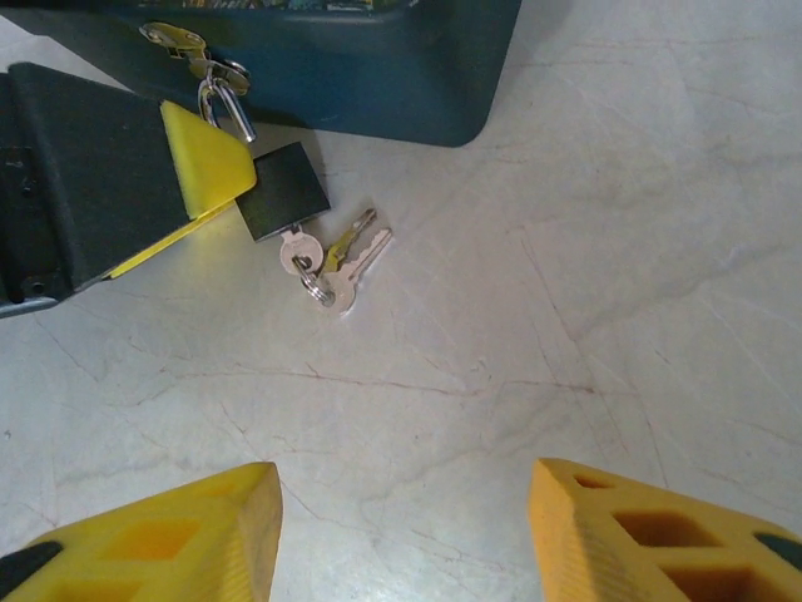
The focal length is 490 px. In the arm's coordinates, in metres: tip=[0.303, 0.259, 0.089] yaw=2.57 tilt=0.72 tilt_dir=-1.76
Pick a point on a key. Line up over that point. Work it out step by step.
Key: at (300, 255)
Where the gripper would land: (474, 451)
Error right in the picture ≈ -0.065 m
Error up in the picture ≈ 0.073 m
Picture right, in the arm's axes = (cos(yaw), sin(yaw)) = (cos(2.57), sin(2.57)) = (-0.841, 0.541)
Picture up, in the arm's axes = (-sin(yaw), cos(yaw)) = (-0.541, -0.841)
Move = error right × picture right + error up × picture up = -0.065 × (-0.841, 0.541) + 0.073 × (-0.541, -0.841) = (0.015, -0.097) m
New position = tip + move = (0.303, 0.259) + (0.015, -0.097) = (0.318, 0.162) m
Distance to move = √(0.015² + (-0.097)²) = 0.098 m
Lined up before moving (within 0.02 m)? 0.098 ≥ 0.02, so no
